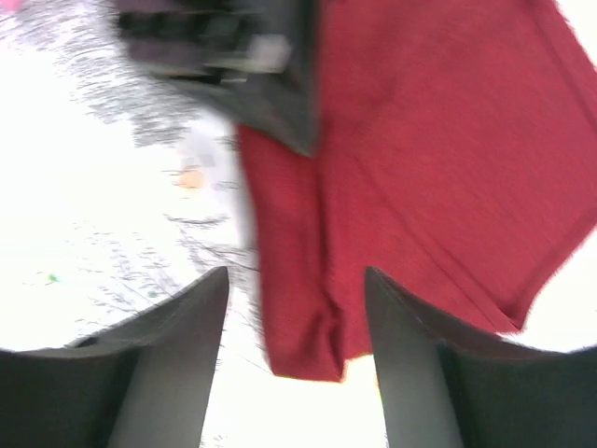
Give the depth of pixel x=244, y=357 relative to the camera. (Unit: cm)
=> 23.1
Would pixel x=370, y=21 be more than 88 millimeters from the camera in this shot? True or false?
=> true
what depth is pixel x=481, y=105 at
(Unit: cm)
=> 23.1
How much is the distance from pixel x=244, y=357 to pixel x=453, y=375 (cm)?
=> 18.8
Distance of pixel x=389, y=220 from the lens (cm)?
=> 23.2
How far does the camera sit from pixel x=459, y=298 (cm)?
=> 25.7
